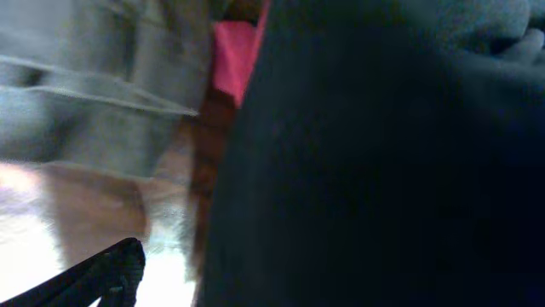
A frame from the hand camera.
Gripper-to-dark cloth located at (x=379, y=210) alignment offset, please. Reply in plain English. To aim the arm at the dark cloth located at (x=379, y=210), jog it 33 millimeters to the right and 20 millimeters up.
